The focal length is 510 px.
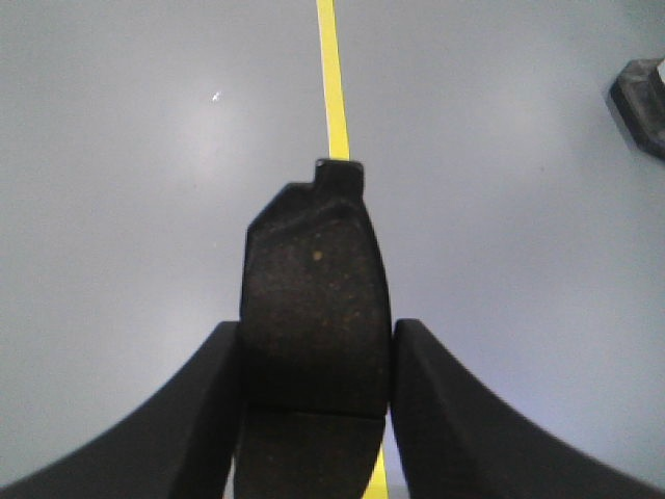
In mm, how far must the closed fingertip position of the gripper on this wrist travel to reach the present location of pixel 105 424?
1014

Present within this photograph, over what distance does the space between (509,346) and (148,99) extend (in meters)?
1.110

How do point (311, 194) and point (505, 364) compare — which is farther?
point (505, 364)

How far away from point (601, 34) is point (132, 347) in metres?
1.602

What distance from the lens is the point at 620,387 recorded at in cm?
104.7

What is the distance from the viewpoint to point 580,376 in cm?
105.7

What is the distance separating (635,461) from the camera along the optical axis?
3.208 ft

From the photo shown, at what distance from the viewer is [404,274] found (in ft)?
3.823

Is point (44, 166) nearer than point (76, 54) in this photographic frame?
Yes

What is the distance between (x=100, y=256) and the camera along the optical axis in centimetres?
116.7

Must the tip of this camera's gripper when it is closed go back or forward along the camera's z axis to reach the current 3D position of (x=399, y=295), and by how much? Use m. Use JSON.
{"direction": "forward", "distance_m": 1.018}

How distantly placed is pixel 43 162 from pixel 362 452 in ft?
4.569

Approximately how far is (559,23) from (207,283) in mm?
1352

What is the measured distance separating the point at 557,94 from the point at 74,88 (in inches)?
53.20

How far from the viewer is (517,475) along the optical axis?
63 millimetres

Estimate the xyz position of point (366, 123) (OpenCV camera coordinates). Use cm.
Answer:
(12.4, -28.5, 139.9)

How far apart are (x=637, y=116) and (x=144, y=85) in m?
1.335

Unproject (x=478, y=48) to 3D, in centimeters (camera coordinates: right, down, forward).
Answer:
(47.6, -54.3, 156.4)

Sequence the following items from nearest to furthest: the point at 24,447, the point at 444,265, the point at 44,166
the point at 24,447, the point at 444,265, the point at 44,166

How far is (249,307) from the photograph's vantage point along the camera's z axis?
109 mm

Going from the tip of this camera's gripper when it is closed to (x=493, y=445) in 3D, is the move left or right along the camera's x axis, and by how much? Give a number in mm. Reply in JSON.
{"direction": "right", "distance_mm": 23}

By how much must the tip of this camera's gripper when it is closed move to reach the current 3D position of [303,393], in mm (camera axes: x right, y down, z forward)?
(-3, -3, -35)

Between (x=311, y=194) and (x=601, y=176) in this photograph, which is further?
(x=601, y=176)

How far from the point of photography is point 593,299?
3.752ft

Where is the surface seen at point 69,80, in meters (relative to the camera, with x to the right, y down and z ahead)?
(-0.703, -0.412, 1.450)

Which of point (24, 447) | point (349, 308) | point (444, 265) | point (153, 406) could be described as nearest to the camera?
point (153, 406)

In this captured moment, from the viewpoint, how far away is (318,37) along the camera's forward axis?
1.559m
